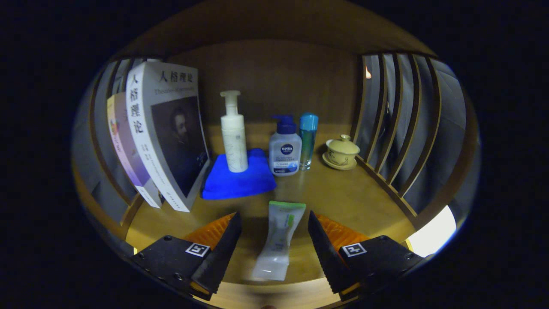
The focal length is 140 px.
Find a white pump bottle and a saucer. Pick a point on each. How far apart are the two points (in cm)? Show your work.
White pump bottle: at (233, 135), depth ≈ 24.3 cm
Saucer: at (343, 168), depth ≈ 29.6 cm
Offset in the image plane ≈ 24.2 cm
Depth offset = 29.6 − 24.3 = 5.3 cm
Straight-line distance = √(offset in the image plane² + depth offset²) = √(24.2² + 5.3²) = 24.8 cm
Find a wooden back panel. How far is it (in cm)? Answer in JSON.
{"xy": [275, 77], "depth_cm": 27.0}
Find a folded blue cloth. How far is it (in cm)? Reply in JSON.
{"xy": [238, 175], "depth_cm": 25.9}
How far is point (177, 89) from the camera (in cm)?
15.4
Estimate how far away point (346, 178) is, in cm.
28.6
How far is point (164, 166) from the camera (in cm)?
14.7
